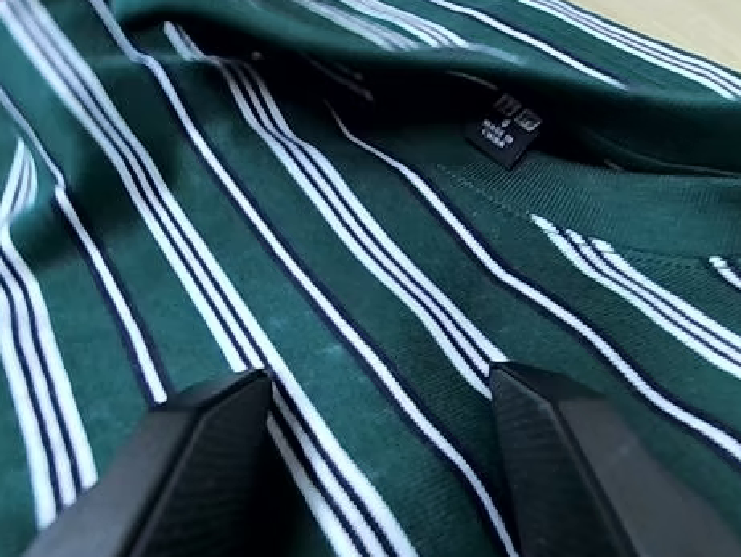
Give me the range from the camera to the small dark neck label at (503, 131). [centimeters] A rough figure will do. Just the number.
13
